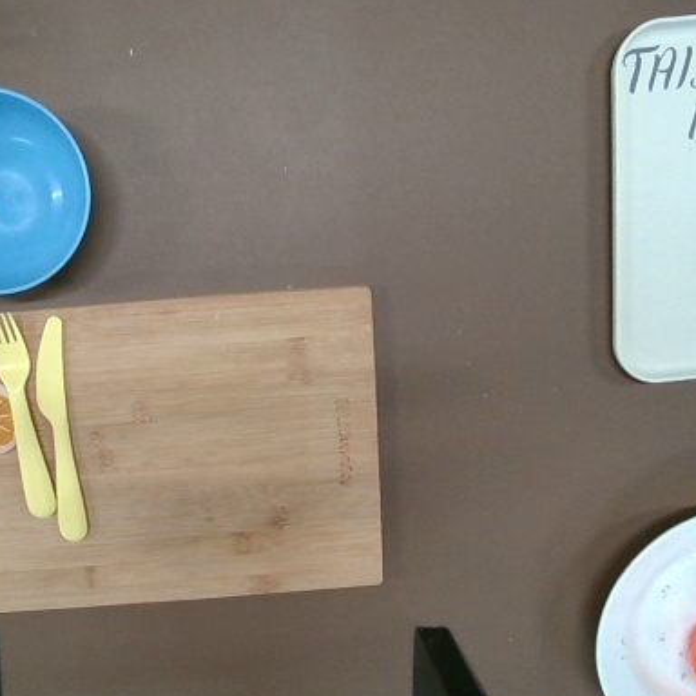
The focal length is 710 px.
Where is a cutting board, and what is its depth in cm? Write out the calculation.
Location: (223, 410)
Opposite edges: (149, 302), (169, 600)
Apparent size = sqrt((169 - 149)^2 + (600 - 302)^2) = 299 px
Physical size ≈ 23.7 cm
Distance = focal length * physical size / apparent size = 710 * 23.7 / 299 = 56.3 cm
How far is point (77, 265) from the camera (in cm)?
52.8
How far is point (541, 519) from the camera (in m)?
0.570
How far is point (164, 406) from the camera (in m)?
0.534
